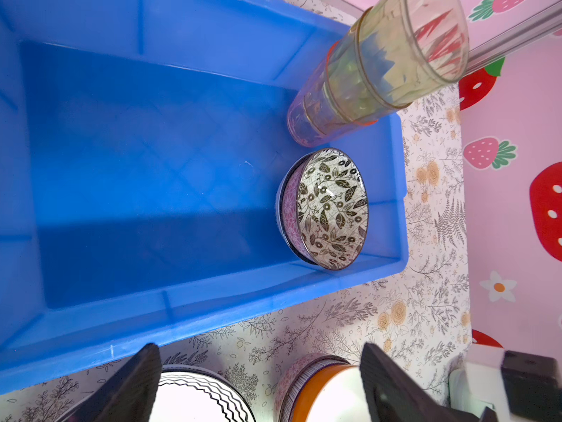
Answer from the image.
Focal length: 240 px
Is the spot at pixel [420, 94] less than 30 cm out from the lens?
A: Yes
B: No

A

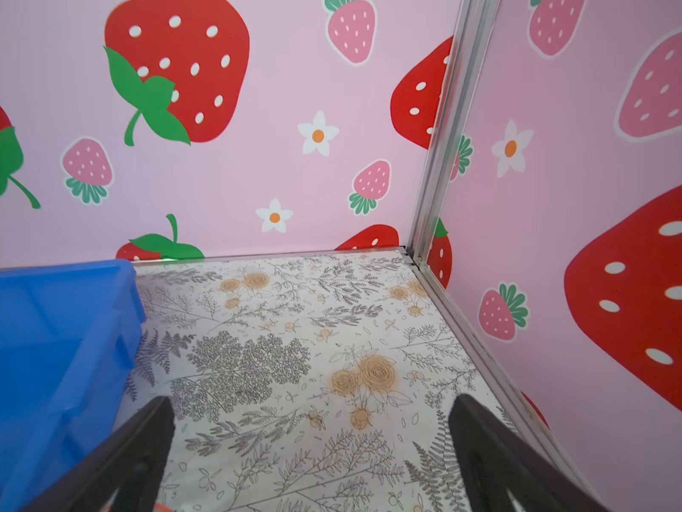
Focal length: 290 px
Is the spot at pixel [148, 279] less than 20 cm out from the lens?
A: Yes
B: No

B

